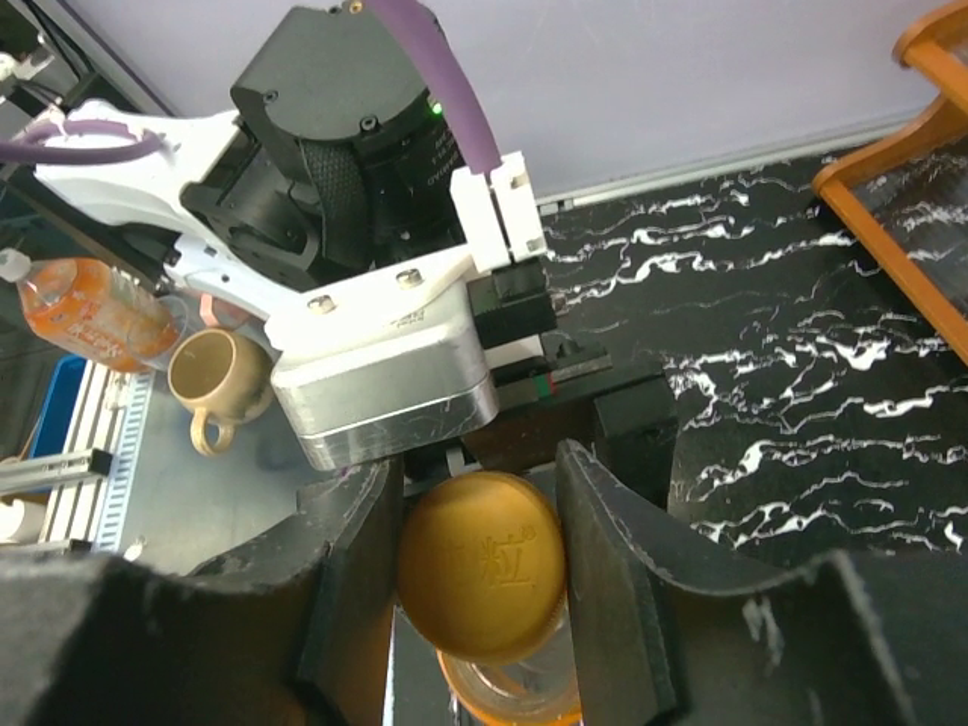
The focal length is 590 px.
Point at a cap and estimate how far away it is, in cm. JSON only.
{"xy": [481, 548], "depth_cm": 12.1}
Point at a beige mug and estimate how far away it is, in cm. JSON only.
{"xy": [220, 369], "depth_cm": 65.2}
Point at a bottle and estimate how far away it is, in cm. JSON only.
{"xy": [82, 306], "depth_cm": 65.3}
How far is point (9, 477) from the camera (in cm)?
73.4
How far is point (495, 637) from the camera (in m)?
0.117
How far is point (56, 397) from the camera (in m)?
1.312
